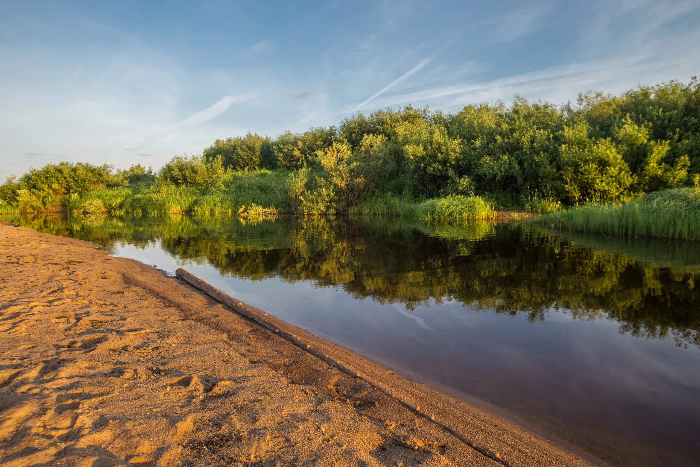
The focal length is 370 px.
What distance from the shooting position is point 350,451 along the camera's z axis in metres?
2.44

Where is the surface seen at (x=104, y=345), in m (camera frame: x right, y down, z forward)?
(-2.61, 1.19, 3.90)

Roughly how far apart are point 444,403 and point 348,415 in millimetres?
1004

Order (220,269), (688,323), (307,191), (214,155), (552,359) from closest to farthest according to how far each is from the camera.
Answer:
(552,359) < (688,323) < (220,269) < (307,191) < (214,155)

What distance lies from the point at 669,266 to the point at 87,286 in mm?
12339

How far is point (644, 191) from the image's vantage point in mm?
17984

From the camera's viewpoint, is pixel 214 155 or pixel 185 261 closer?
pixel 185 261

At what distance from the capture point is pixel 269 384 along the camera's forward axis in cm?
340

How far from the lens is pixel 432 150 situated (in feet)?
86.4

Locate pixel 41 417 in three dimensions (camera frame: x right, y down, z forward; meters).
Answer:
(-2.01, 1.20, 2.39)

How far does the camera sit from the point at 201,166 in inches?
1592

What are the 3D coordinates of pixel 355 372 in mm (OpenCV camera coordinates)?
(52, 1437, 3811)

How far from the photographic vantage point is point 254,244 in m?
14.6

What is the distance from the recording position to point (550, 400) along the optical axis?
11.8 feet

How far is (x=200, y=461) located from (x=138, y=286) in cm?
606

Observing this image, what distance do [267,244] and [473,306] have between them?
10.0m

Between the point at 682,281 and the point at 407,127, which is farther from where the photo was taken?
the point at 407,127

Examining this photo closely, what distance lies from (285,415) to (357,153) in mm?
30342

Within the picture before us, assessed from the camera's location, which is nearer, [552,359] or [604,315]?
[552,359]

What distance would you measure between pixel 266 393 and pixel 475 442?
5.70 ft

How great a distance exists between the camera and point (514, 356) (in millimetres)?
4520

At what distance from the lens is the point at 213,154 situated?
56.2 m

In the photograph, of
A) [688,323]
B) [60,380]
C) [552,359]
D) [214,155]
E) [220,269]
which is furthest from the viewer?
[214,155]
